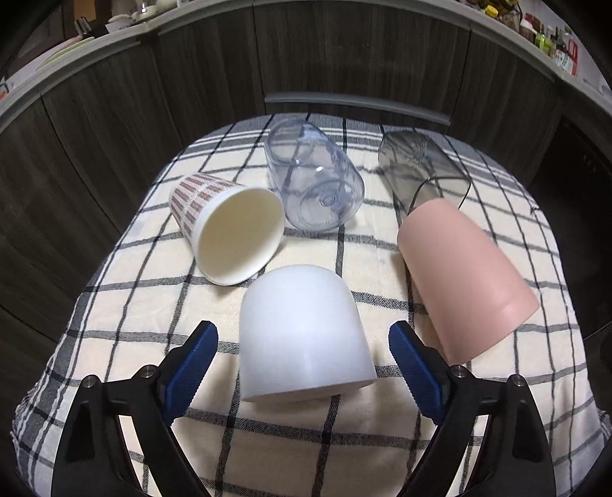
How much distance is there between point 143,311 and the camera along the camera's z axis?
163 mm

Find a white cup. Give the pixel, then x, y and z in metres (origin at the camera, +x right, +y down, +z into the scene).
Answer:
(302, 332), at (-0.001, 0.029, 0.092)

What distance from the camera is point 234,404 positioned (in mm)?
126

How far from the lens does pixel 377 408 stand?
122mm

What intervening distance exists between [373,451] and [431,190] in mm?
202

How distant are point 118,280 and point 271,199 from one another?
176mm

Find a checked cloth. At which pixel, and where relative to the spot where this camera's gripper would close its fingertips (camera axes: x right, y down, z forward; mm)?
[306,451], offset (2, 82, -22)

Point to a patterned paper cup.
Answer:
(229, 229)

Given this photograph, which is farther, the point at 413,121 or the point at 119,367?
the point at 413,121

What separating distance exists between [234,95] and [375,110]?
449mm

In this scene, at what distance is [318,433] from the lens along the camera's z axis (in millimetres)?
115

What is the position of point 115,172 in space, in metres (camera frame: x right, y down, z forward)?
(-0.570, -0.264, 0.505)

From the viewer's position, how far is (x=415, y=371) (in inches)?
3.01

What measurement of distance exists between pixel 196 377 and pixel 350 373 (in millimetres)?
62

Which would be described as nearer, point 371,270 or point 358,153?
point 371,270

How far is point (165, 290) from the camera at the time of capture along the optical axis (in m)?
0.17

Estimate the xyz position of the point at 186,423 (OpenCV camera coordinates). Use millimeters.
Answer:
(-79, 110, 116)

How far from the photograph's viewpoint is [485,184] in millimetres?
248

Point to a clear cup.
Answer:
[317,179]

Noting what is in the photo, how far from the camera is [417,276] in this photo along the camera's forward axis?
0.15m

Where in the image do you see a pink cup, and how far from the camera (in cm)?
(463, 275), 11.3 cm

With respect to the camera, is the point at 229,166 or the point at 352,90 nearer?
the point at 229,166

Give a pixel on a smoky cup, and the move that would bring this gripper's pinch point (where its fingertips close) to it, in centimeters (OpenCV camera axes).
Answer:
[420,168], offset (10.4, -11.6, 4.9)
